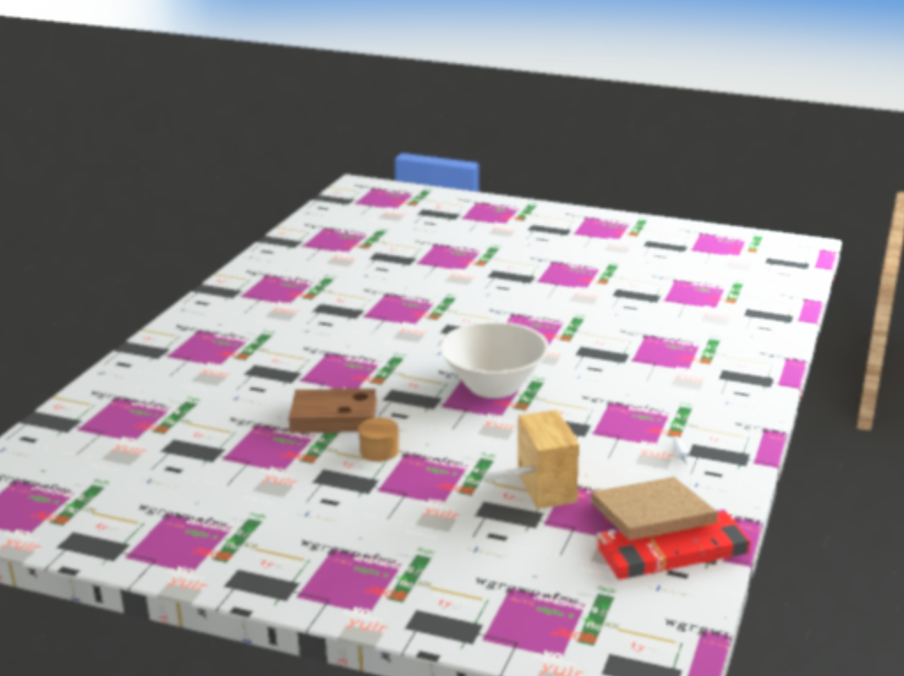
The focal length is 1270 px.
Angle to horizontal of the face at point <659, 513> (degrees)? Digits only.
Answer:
11
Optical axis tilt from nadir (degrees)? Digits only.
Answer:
62
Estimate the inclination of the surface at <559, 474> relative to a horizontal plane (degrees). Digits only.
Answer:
90
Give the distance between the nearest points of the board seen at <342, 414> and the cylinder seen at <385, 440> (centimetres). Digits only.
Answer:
1.8
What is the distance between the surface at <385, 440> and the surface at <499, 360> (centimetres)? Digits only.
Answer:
21.7
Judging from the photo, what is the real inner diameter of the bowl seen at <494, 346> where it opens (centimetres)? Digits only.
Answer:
11.1
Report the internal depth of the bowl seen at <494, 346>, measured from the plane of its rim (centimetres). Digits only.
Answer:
4.6
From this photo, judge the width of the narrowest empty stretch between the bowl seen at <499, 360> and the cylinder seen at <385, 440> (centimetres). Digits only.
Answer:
10.0
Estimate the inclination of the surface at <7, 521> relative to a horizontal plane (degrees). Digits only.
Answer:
0
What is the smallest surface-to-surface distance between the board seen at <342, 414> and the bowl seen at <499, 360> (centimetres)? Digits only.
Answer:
7.8
